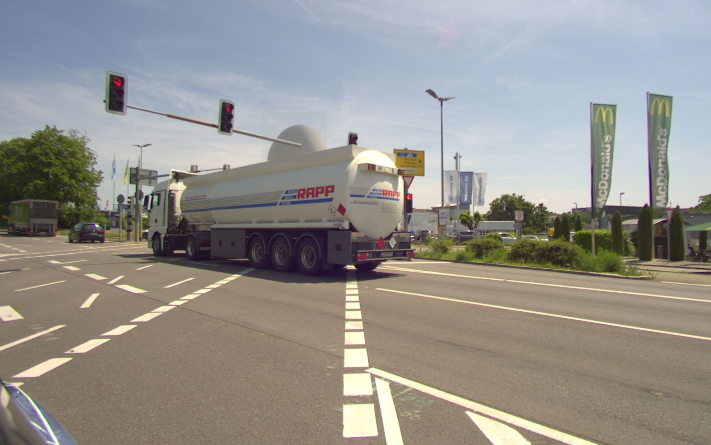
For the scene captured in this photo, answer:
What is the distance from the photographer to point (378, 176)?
387 inches

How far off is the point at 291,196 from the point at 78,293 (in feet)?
18.2

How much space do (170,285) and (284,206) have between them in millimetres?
3636

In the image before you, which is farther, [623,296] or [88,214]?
[88,214]

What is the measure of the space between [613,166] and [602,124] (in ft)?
8.31

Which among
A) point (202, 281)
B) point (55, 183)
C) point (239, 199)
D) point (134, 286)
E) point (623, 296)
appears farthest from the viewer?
point (55, 183)

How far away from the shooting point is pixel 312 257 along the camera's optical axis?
11.0 meters

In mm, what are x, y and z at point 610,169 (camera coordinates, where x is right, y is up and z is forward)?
(15316, 3103, 23947)

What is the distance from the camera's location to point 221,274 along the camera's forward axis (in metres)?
13.0

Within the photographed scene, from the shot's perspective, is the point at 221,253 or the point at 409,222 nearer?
the point at 409,222

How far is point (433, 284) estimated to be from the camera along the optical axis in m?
10.9

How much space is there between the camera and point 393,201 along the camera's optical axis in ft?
32.6

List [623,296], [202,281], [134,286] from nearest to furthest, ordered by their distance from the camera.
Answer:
1. [623,296]
2. [134,286]
3. [202,281]

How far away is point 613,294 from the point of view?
9.51 meters

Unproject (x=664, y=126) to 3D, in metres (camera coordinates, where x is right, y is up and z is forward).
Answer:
(17.14, 5.19, 22.04)

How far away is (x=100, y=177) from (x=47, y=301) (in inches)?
3202

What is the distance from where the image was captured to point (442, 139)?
22.1m

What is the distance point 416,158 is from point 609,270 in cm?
730

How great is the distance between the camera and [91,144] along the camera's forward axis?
258ft

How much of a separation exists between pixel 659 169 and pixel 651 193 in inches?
54.3

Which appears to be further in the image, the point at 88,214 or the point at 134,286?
the point at 88,214

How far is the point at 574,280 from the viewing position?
12.9m

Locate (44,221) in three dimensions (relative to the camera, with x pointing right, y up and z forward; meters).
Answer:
(-33.92, 0.06, 44.72)
